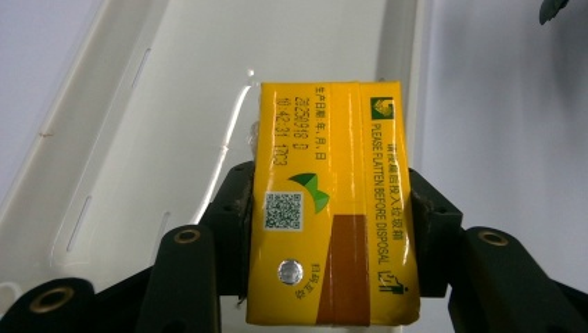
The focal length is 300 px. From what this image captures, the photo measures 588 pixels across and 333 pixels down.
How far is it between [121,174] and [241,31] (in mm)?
133

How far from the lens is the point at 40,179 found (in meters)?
0.170

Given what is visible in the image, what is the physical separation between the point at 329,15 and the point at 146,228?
19.5cm

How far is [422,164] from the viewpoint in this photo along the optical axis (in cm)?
18.8

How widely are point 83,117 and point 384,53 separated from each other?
0.674ft

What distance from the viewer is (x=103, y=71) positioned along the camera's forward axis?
7.84 inches

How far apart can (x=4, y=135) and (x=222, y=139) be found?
0.527ft

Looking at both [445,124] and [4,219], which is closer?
[4,219]

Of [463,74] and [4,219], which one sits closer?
[4,219]

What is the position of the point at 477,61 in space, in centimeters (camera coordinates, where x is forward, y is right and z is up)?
(20.7, 12.7, 7.3)

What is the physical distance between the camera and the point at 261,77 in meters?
0.213

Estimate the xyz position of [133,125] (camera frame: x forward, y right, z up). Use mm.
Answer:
(207, -111, 28)

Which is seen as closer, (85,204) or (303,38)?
(85,204)

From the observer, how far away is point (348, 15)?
22.3cm

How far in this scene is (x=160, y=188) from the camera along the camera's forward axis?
19.2cm

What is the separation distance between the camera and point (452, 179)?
0.605 feet

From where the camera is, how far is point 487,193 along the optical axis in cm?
18.1

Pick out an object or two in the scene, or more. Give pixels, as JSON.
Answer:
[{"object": "yellow juice carton", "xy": [333, 201]}]
